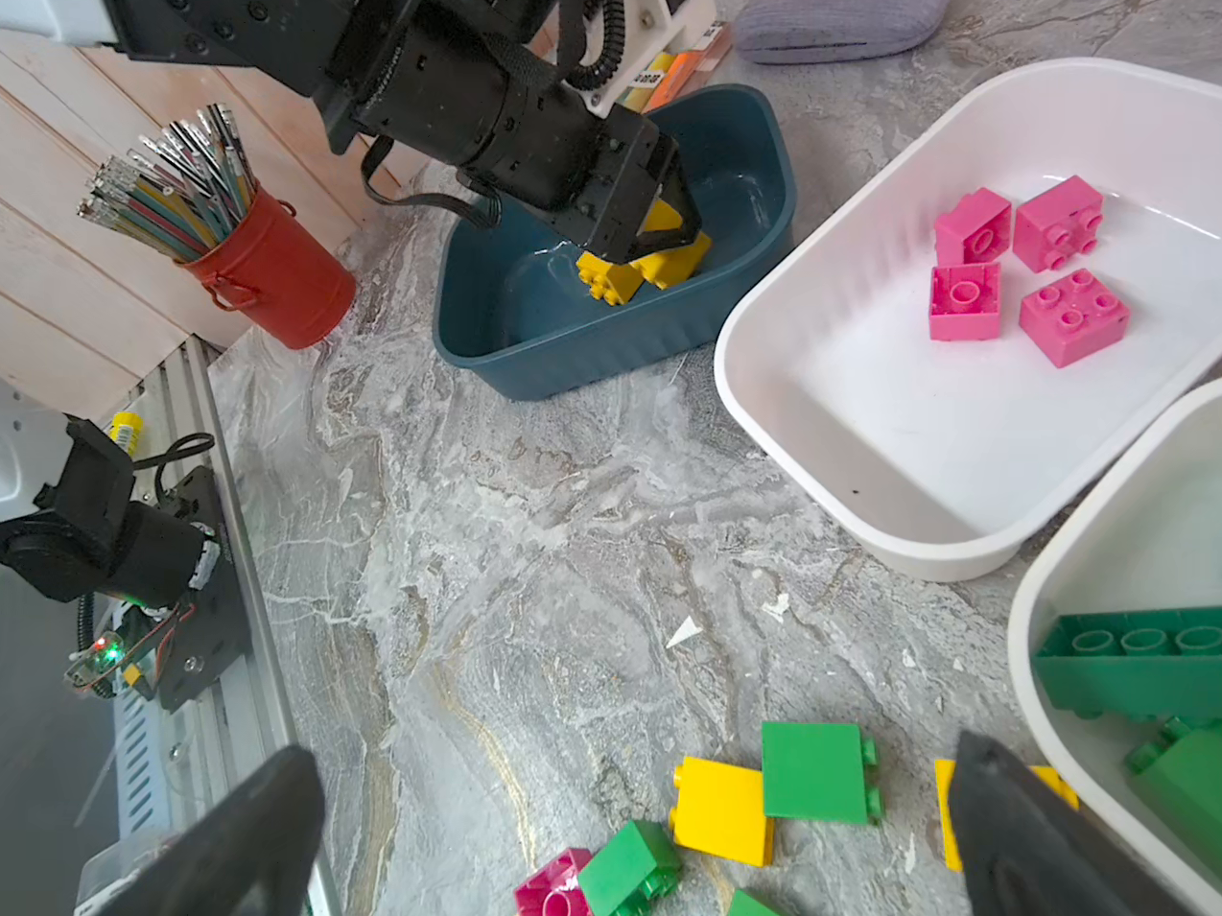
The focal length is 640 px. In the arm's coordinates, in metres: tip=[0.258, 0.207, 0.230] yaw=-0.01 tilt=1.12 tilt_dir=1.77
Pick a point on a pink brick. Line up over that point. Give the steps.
Pink brick: pixel (968, 289)
Spot straight below the gripper: (833, 843)
Offset right in the image ≈ 0.114 m
Offset up in the image ≈ 0.221 m
Image right, in the arm's axes = (cos(yaw), sin(yaw)) = (cos(-0.01), sin(-0.01)) = (1.000, -0.010)
Image up, in the arm's axes = (-sin(yaw), cos(yaw)) = (0.010, 1.000)
Move = offset right × image right + offset up × image up = 0.114 × (1.000, -0.010) + 0.221 × (0.010, 1.000) = (0.116, 0.220) m
Goal = tip + move = (0.258, 0.207) + (0.116, 0.220) = (0.374, 0.427) m
Length of the move = √(0.116² + 0.220²) = 0.249 m
Lined up before moving (within 0.02 m)? 0.249 ≥ 0.02, so no
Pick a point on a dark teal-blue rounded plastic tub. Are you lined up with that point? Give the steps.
Dark teal-blue rounded plastic tub: pixel (565, 337)
Spot straight below the gripper: (833, 843)
Offset right in the image ≈ -0.097 m
Offset up in the image ≈ 0.232 m
Image right, in the arm's axes = (cos(yaw), sin(yaw)) = (cos(-0.01), sin(-0.01)) = (1.000, -0.010)
Image up, in the arm's axes = (-sin(yaw), cos(yaw)) = (0.010, 1.000)
Move = offset right × image right + offset up × image up = -0.097 × (1.000, -0.010) + 0.232 × (0.010, 1.000) = (-0.095, 0.233) m
Goal = tip + move = (0.258, 0.207) + (-0.095, 0.233) = (0.163, 0.440) m
Length of the move = √((-0.095)² + 0.233²) = 0.252 m
Lined up (within 0.02 m)? 0.252 ≥ 0.02, so no
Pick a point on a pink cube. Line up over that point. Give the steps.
Pink cube: pixel (1076, 317)
Spot straight below the gripper: (833, 843)
Offset right in the image ≈ 0.150 m
Offset up in the image ≈ 0.188 m
Image right, in the arm's axes = (cos(yaw), sin(yaw)) = (cos(-0.01), sin(-0.01)) = (1.000, -0.010)
Image up, in the arm's axes = (-sin(yaw), cos(yaw)) = (0.010, 1.000)
Move = offset right × image right + offset up × image up = 0.150 × (1.000, -0.010) + 0.188 × (0.010, 1.000) = (0.152, 0.186) m
Goal = tip + move = (0.258, 0.207) + (0.152, 0.186) = (0.410, 0.393) m
Length of the move = √(0.152² + 0.186²) = 0.240 m
Lined up before moving (within 0.02 m)? 0.240 ≥ 0.02, so no
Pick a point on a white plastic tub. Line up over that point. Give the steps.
White plastic tub: pixel (942, 444)
Spot straight below the gripper: (833, 843)
Offset right in the image ≈ 0.082 m
Offset up in the image ≈ 0.153 m
Image right, in the arm's axes = (cos(yaw), sin(yaw)) = (cos(-0.01), sin(-0.01)) = (1.000, -0.010)
Image up, in the arm's axes = (-sin(yaw), cos(yaw)) = (0.010, 1.000)
Move = offset right × image right + offset up × image up = 0.082 × (1.000, -0.010) + 0.153 × (0.010, 1.000) = (0.084, 0.152) m
Goal = tip + move = (0.258, 0.207) + (0.084, 0.152) = (0.342, 0.359) m
Length of the move = √(0.084² + 0.152²) = 0.174 m
Lined up before moving (within 0.02 m)? 0.174 ≥ 0.02, so no
